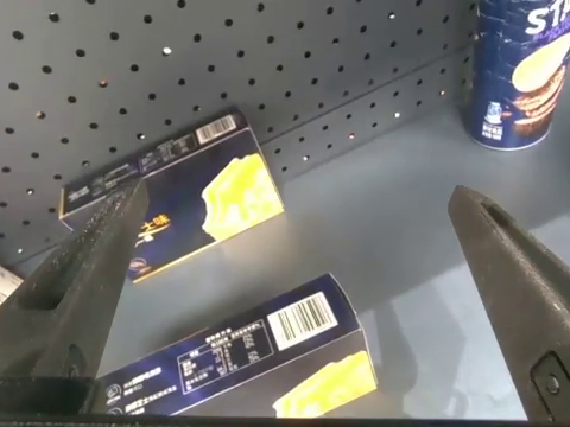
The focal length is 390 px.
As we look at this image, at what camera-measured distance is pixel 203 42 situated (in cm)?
28.3

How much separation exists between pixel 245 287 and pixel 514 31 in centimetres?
27.2

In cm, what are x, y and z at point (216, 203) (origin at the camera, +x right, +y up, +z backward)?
(-5.8, 0.9, -33.7)

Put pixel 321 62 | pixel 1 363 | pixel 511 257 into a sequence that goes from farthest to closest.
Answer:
pixel 321 62
pixel 511 257
pixel 1 363

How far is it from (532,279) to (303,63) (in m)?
0.276

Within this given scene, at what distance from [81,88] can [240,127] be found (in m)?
0.115

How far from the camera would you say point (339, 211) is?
0.358m

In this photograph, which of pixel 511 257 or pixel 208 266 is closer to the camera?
pixel 511 257

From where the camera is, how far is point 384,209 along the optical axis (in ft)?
1.139

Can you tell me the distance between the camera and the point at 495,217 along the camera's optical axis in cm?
10.2

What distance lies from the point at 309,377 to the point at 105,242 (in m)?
0.138

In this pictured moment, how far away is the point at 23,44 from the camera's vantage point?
0.240m

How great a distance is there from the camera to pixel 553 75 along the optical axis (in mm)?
298

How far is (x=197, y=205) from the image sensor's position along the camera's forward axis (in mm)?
331

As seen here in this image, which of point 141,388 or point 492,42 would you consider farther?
point 492,42

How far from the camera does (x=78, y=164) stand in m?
0.308

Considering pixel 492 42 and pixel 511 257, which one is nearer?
pixel 511 257

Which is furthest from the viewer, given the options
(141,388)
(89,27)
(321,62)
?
(321,62)

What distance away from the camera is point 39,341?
0.067 meters

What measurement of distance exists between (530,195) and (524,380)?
278 millimetres

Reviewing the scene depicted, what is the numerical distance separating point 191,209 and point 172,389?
0.178m

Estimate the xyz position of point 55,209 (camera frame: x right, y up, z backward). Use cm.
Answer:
(-19.6, 0.4, -32.9)

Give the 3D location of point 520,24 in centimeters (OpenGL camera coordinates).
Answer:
(15.6, 12.5, -26.8)
